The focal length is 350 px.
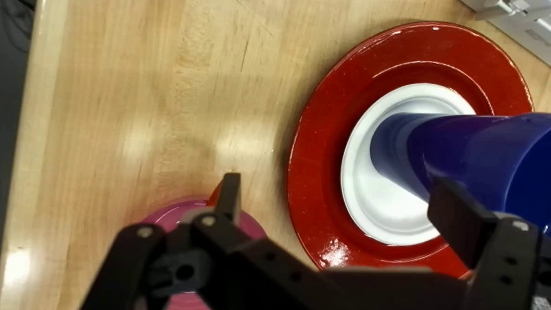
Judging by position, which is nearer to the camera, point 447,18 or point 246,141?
point 246,141

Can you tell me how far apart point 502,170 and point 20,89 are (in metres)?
1.205

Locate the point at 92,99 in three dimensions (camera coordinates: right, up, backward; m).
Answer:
(-0.134, 0.041, -0.252)

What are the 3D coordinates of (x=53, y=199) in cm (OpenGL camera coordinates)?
(-16.6, -3.3, -25.9)

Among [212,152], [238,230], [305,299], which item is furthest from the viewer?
[212,152]

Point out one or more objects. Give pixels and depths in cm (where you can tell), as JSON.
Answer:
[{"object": "small white plate", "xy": [384, 224], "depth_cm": 32.3}, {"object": "red plate", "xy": [317, 159], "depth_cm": 29.0}, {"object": "upright blue cup", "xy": [462, 145], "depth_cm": 22.0}, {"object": "pink bowl", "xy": [252, 227]}]

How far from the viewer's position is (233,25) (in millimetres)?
268

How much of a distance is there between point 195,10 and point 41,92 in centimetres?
12.4

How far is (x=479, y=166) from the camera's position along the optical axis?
20.0 cm

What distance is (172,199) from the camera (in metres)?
0.283

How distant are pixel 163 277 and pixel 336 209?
0.733 feet

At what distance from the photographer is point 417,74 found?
11.98 inches

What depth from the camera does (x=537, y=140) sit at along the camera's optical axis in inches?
7.11

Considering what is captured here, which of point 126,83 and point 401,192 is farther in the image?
point 401,192

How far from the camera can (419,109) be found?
12.40 inches

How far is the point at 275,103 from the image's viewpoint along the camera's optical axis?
11.44 inches

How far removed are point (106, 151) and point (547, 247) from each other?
26.5 cm

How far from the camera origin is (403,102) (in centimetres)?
30.7
